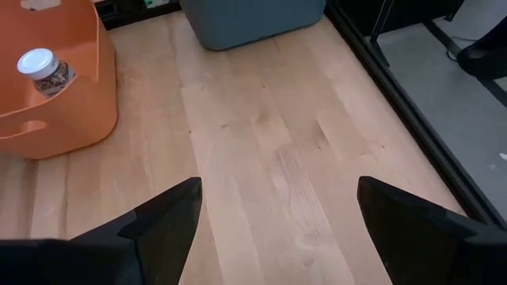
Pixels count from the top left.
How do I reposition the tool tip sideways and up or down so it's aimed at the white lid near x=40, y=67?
Left by 28.6 cm / up by 3.2 cm
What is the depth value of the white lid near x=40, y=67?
32.6 cm
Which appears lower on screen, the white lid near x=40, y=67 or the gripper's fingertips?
The gripper's fingertips
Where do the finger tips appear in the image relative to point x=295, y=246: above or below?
Above
